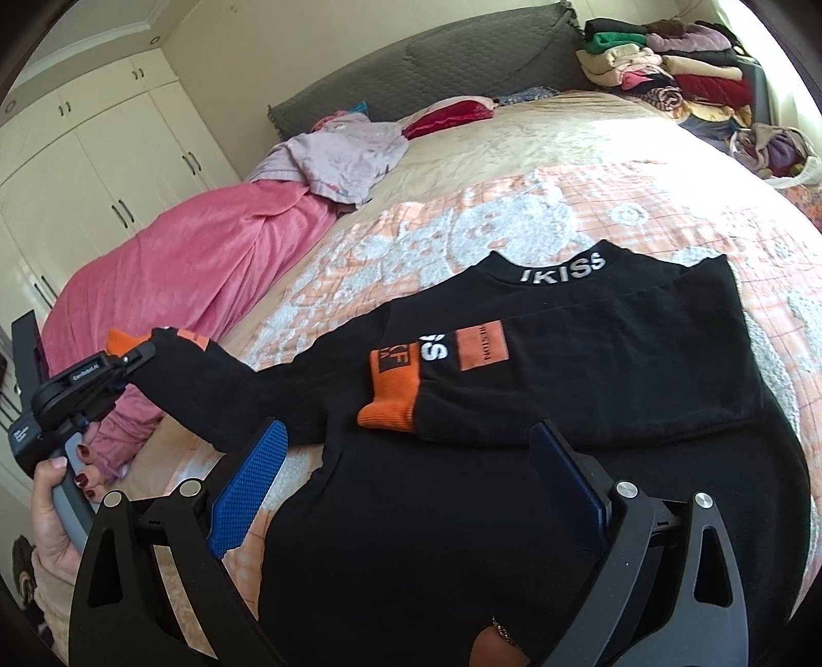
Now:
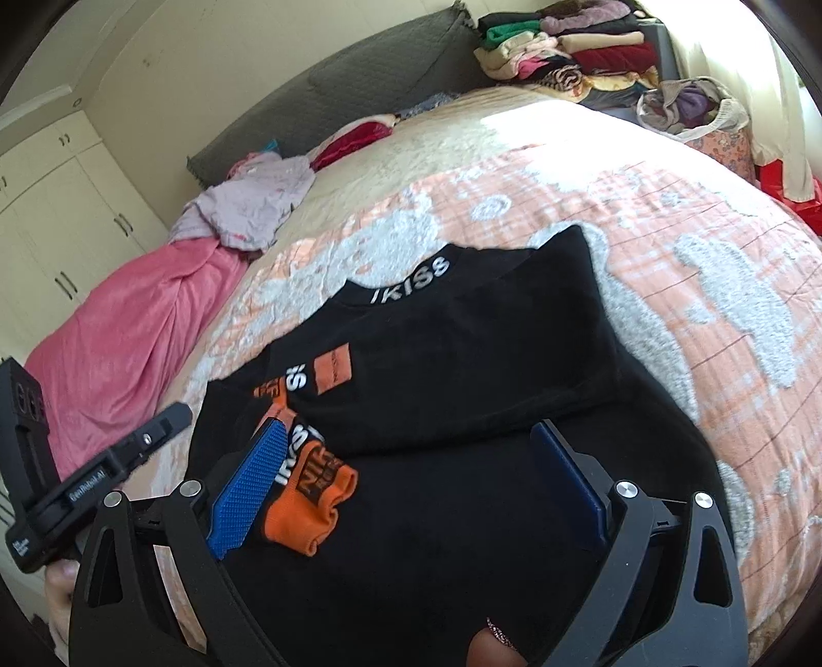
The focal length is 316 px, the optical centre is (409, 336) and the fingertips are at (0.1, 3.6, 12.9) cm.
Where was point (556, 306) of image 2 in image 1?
[712, 327]
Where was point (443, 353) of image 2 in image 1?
[613, 352]
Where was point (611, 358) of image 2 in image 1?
[757, 385]
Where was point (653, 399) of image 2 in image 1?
[781, 428]
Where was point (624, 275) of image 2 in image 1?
[754, 313]
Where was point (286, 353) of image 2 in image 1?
[411, 318]
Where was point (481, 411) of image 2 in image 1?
[654, 417]
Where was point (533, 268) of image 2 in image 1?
[689, 285]
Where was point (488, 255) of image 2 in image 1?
[644, 261]
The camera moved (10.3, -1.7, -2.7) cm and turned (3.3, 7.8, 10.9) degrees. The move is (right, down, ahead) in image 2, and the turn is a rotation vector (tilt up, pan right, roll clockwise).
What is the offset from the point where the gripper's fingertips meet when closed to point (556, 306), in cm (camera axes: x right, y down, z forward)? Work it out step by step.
In image 1: (712, 327)
Lens distortion: too large to triangulate
Depth by eye ≈ 22.5 cm
Right of the camera ≈ 11.4 cm
Down from the camera ≈ -2.3 cm
From the fingertips = (right, down, depth) − fingertips = (11.4, -2.3, 22.5) − (0.1, 3.6, 12.9) = (11.3, -5.9, 9.6) cm
Between the fingers? no
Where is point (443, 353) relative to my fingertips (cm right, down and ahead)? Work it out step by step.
In image 1: (613, 352)
Lens distortion: too large to triangulate
Depth by eye ≈ 25.8 cm
Right of the camera = (x − centre x) × depth ÷ focal length = (443 − 409) × 25.8 ÷ 316 = 2.8 cm
Down from the camera = (y − centre y) × depth ÷ focal length = (353 − 336) × 25.8 ÷ 316 = 1.4 cm
From the fingertips = (right, down, depth) − fingertips = (2.8, 1.4, 25.8) − (0.1, 3.6, 12.9) = (2.7, -2.2, 12.9) cm
Between the fingers? no
